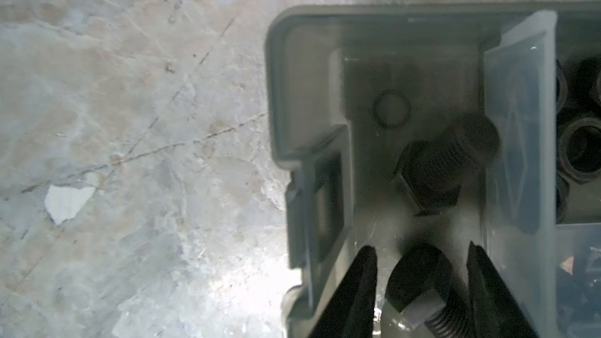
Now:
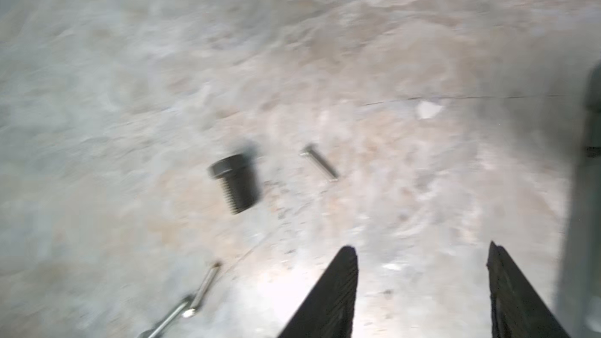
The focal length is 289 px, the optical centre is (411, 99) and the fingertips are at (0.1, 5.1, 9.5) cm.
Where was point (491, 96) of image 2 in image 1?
[176, 143]
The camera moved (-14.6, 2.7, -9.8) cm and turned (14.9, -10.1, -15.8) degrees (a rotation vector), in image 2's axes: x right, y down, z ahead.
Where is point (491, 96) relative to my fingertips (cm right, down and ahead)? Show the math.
Same point in image 1: (176, 143)
Lens distortion: small
With the camera's turn undone = (176, 143) rotated by (-14.9, 10.1, 15.8) degrees = (230, 157)
Shift in x = 230 − 491 = -261 px
Pixels from centre = 230 − 411 = -181 px
Depth = (focal length × move right − pixels from centre × move ahead) / shift = (289 × (-14.6) − (-181) × (-9.8)) / (-261) = (-4219.4 − 1773.8) / (-261) = -5993.2 / (-261) = 23.0 cm
Right of the camera = (x − centre x) × depth / focal length = (491 − 411) × 23.0 / 289 = 6.4 cm
Down from the camera = (y − centre y) × depth / focal length = (96 − 99) × 23.0 / 289 = -0.2 cm
From the fingertips = (right, down, depth) − fingertips = (6.4, -0.2, 23.0) − (0.1, 5.1, 9.5) = (6.3, -5.3, 13.5) cm
If I closed now, would that point be between the fingertips? no
